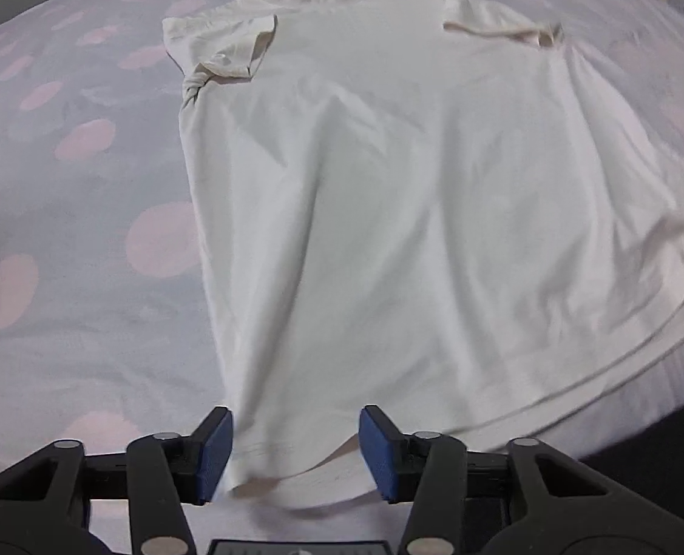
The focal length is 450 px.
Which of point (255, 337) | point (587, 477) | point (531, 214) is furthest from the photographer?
point (531, 214)

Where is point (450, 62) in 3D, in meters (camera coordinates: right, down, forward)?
(0.122, -0.236, 0.446)

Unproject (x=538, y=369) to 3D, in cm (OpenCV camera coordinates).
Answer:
(12.7, 5.6, 26.6)

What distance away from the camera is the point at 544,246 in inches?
12.29

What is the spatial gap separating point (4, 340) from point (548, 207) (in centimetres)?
43.3

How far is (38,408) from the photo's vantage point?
23.7 cm

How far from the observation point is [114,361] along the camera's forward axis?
25.7 centimetres

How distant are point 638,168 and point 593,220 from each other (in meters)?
0.124

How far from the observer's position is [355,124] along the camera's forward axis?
0.383 meters

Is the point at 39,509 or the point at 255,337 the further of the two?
the point at 255,337

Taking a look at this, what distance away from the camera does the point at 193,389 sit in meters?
0.247

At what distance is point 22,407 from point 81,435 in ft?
0.186

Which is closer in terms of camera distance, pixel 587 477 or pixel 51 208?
pixel 587 477

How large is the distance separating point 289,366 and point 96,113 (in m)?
0.373

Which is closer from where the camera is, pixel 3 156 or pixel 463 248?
pixel 463 248

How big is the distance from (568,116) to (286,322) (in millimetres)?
363

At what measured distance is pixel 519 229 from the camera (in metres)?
0.320

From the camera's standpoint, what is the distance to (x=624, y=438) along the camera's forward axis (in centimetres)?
24.2

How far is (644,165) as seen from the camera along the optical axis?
37.9cm

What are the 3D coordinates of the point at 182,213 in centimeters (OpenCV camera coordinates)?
(-12.0, -5.0, 32.6)

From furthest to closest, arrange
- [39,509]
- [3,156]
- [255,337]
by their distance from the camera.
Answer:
[3,156], [255,337], [39,509]

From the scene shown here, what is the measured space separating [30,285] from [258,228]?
18.9 cm

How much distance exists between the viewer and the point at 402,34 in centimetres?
48.7
